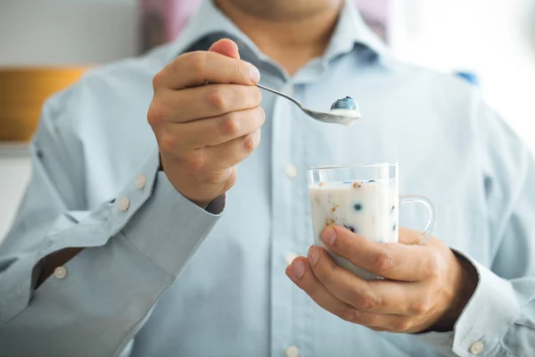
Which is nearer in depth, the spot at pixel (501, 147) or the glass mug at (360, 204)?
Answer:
The glass mug at (360, 204) is nearer.
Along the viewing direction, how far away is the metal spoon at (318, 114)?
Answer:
Somewhere near 23.9 inches.
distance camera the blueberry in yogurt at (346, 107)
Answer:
About 23.8 inches from the camera.
